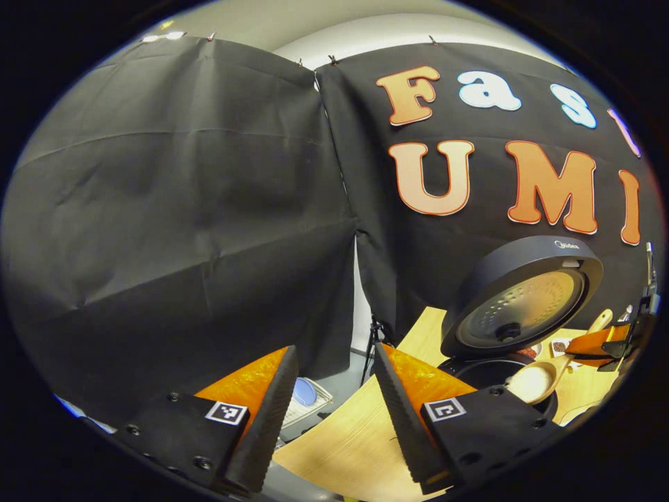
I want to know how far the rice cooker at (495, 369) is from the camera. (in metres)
0.249 m
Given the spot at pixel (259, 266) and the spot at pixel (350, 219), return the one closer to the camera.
The spot at pixel (259, 266)
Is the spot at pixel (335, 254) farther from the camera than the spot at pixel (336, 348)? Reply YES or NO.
NO
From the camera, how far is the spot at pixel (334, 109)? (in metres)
0.908 m
